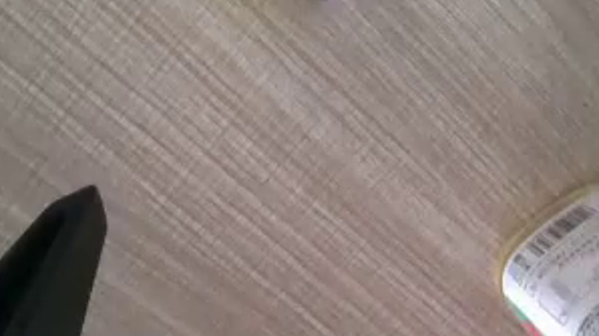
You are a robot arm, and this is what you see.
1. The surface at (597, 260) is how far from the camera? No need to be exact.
0.20 m
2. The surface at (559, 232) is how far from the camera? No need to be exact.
0.23 m
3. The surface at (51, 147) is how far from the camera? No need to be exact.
0.24 m
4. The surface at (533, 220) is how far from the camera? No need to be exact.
0.25 m
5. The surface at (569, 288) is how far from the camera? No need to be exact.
0.20 m
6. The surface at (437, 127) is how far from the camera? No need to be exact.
0.25 m
